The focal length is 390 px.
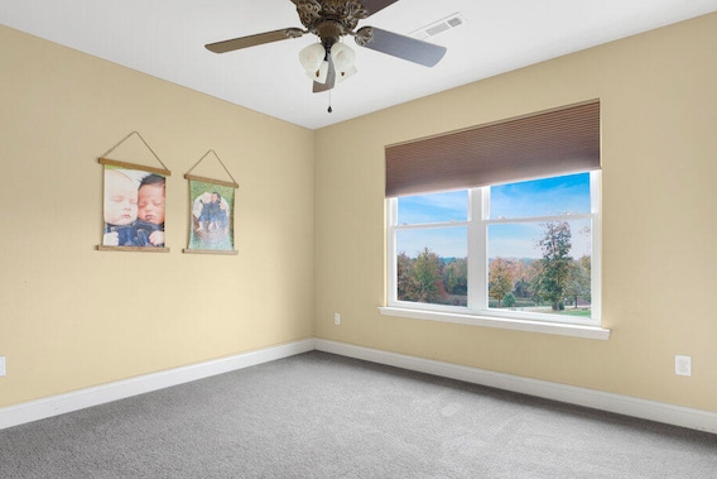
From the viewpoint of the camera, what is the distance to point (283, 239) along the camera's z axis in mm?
4298

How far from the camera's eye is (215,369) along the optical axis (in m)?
3.56

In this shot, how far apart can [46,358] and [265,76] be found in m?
2.65

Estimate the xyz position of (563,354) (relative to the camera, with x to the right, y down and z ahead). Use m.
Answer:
(1.54, 0.87, 2.98)

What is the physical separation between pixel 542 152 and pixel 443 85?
1.05 meters

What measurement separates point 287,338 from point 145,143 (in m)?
2.39

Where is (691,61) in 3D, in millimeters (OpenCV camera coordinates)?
(2106, -1126, 2585)

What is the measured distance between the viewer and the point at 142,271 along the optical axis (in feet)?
10.2

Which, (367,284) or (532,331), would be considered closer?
(532,331)

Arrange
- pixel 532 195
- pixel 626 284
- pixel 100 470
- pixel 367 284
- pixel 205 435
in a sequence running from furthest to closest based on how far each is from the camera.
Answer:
pixel 367 284 → pixel 532 195 → pixel 626 284 → pixel 205 435 → pixel 100 470

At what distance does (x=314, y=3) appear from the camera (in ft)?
5.80

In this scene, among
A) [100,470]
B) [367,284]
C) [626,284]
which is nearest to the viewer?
[100,470]

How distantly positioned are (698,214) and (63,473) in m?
3.91

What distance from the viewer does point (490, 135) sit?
3.39 m

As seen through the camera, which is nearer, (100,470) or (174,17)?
(100,470)

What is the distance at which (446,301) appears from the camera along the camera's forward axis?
3.74 meters

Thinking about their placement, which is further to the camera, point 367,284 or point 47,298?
point 367,284

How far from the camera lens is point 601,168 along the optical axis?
2.88m

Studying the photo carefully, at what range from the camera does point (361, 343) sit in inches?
164

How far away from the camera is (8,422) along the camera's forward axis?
2.38 metres

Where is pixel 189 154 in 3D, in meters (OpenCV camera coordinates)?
(-1.51, -0.75, 3.46)

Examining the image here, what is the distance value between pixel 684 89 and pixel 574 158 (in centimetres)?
71

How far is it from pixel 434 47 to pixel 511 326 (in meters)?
2.19
